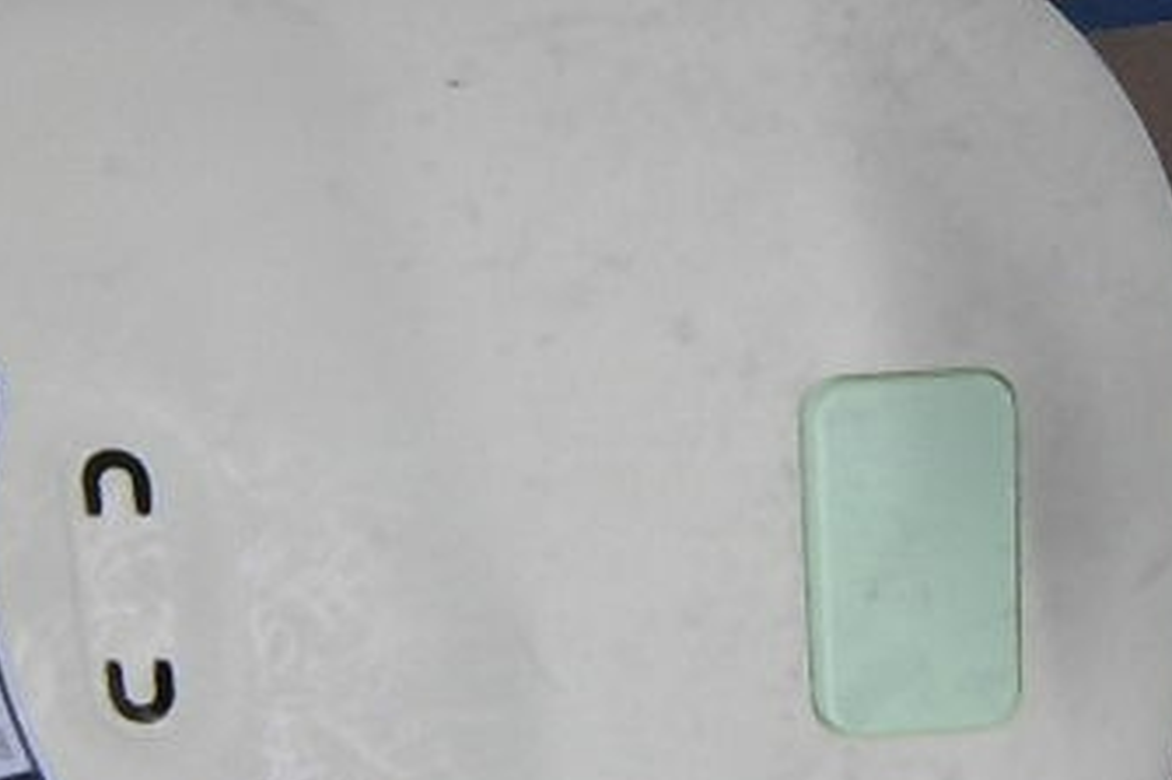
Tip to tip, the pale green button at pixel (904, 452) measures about 44 millimeters.
